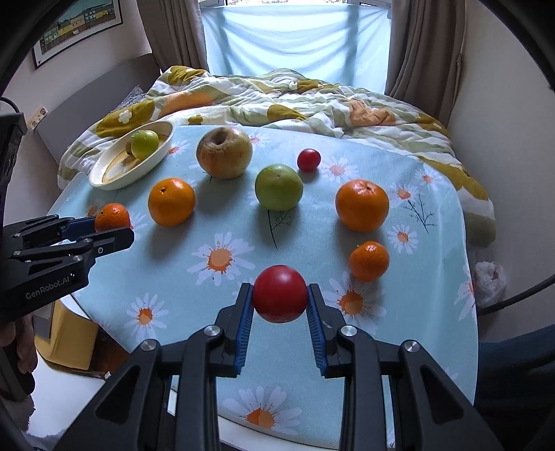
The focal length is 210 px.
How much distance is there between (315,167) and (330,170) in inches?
0.93

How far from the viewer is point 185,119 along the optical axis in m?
0.714

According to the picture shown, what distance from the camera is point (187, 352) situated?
6.0 cm

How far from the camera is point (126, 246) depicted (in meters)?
0.146

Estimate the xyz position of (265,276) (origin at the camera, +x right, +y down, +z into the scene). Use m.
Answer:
(-0.006, 0.021, 0.110)

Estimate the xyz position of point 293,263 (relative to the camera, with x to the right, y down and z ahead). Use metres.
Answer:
(0.015, 0.025, 0.205)

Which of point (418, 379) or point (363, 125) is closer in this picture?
point (418, 379)

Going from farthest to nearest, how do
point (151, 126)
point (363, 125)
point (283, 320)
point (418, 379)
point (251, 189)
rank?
point (363, 125), point (151, 126), point (251, 189), point (283, 320), point (418, 379)

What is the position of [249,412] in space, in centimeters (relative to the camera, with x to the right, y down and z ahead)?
(-2.2, 13.9, 12.6)

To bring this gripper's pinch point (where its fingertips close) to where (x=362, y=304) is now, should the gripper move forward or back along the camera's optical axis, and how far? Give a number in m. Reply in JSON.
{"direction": "forward", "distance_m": 0.048}

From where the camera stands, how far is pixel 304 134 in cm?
33.4

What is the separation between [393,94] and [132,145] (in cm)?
139.4

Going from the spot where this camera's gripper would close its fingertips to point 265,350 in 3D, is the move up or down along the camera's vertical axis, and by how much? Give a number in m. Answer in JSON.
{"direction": "down", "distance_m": 0.058}

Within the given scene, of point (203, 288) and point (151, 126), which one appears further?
point (151, 126)

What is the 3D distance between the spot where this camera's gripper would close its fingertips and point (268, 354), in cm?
6.8

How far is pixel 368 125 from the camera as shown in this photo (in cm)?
69.6

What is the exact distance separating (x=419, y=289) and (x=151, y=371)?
0.225 meters

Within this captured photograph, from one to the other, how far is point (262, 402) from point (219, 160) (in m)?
0.250

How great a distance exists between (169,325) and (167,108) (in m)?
0.994

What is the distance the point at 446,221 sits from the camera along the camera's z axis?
8.21 inches

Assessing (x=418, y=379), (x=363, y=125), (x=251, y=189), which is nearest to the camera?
(x=418, y=379)

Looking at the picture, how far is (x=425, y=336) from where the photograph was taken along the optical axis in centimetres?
15.0

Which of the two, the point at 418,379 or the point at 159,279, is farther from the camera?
the point at 159,279

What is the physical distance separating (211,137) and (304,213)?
0.150m

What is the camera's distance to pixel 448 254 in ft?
0.596

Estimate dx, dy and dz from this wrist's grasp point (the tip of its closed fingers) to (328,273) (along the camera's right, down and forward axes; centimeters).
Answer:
(4.7, -0.2, 6.7)

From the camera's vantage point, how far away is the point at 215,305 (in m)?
0.184
